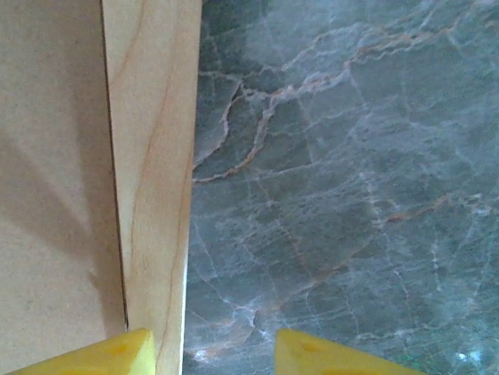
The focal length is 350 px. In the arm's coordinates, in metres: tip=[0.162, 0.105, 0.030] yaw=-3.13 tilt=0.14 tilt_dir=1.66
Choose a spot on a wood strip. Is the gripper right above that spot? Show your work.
Wood strip: pixel (151, 36)
Going straight down, the gripper lands at: (215, 292)
Offset right in the image ≈ -0.012 m
Offset up in the image ≈ 0.072 m
Image right, in the arm's axes = (cos(yaw), sin(yaw)) = (cos(-3.13), sin(-3.13)) = (-1.000, -0.012)
Image up, in the arm's axes = (-sin(yaw), cos(yaw)) = (0.012, -1.000)
Move = offset right · image right + offset up · image up = -0.012 · (-1.000, -0.012) + 0.072 · (0.012, -1.000) = (0.013, -0.072) m
Goal = tip + move = (0.162, 0.105) + (0.013, -0.072) = (0.175, 0.033) m
Length of the move = √(0.013² + (-0.072)²) = 0.073 m
Lined up (within 0.02 m)? 0.073 ≥ 0.02, so no
